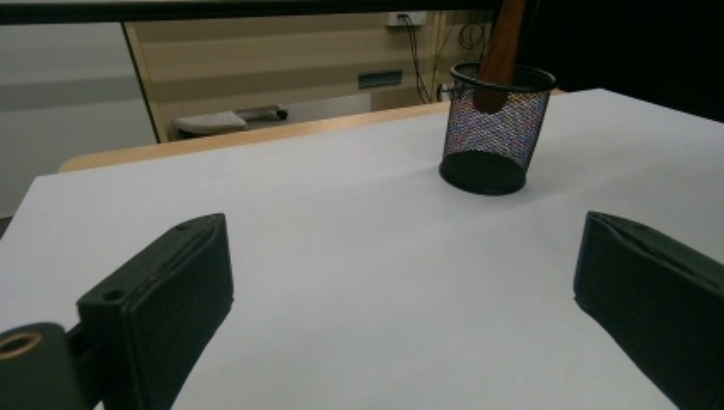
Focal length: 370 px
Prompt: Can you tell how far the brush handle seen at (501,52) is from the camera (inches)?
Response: 12.8 inches

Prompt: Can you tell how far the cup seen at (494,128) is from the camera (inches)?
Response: 12.0 inches

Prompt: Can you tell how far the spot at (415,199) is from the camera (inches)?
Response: 12.9 inches

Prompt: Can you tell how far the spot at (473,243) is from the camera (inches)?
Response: 10.9 inches

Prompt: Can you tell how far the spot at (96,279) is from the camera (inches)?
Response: 9.4 inches

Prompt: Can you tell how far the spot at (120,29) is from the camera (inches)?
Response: 43.7 inches

